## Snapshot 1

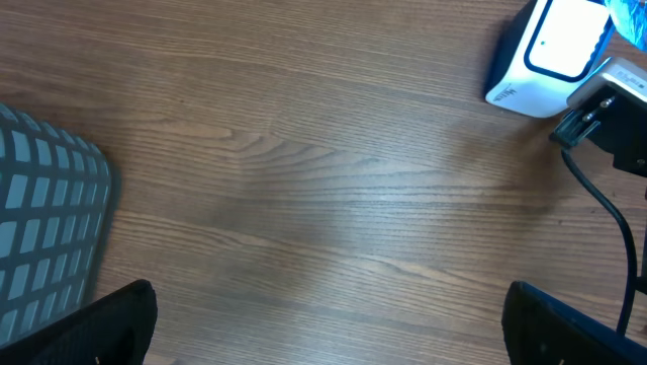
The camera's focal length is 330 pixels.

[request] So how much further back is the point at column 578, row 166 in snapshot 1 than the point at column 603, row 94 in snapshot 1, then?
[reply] Approximately 17.2 cm.
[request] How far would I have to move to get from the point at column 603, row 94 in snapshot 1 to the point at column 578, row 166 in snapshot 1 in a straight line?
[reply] The distance is about 21.2 cm.
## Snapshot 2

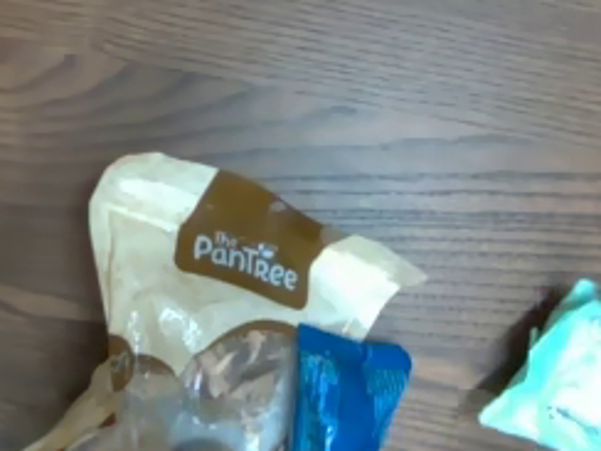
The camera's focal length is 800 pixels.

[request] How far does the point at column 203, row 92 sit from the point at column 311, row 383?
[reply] My estimate is 15.4 cm.
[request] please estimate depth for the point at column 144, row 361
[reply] Approximately 34.5 cm.
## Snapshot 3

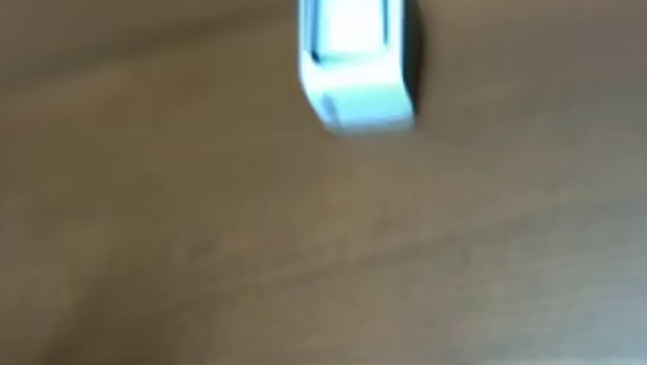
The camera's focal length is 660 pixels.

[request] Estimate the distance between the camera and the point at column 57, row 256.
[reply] Looks like 69.9 cm.
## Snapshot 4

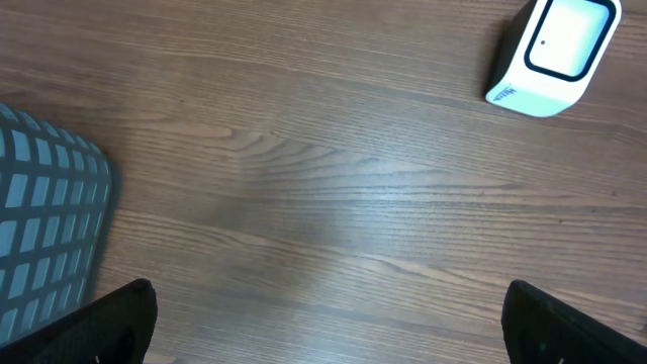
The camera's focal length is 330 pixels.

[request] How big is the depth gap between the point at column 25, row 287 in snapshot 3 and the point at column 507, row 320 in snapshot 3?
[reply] Just about 23.8 cm.
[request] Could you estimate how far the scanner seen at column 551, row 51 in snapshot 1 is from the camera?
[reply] Looks like 35.3 cm.
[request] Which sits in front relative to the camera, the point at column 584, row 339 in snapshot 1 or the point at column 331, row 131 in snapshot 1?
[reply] The point at column 584, row 339 in snapshot 1, it seems.
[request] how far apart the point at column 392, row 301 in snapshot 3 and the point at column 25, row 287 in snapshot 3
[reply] Around 42.7 cm.
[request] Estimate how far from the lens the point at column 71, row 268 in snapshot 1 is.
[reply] Looks like 33.1 cm.
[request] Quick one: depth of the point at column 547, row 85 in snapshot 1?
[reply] Somewhere near 36.0 cm.
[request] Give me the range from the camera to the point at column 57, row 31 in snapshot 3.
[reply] It's roughly 79.7 cm from the lens.
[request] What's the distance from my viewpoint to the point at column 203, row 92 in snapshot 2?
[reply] Roughly 40.8 cm from the viewpoint.
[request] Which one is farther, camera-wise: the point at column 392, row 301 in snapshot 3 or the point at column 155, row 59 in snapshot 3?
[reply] Probably the point at column 155, row 59 in snapshot 3.
